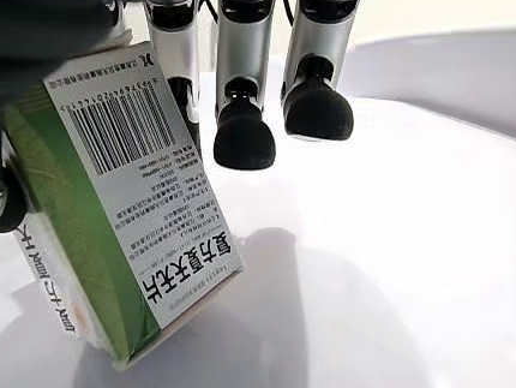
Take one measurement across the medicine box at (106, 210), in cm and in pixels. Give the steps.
Physical size ≈ 5.0 cm
Edges: (24, 247), (203, 167)
Size in the image = √((203 - 24)² + (247 - 167)²) = 196 px
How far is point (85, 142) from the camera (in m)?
0.079
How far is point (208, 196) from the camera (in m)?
0.094
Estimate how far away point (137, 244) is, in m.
0.082
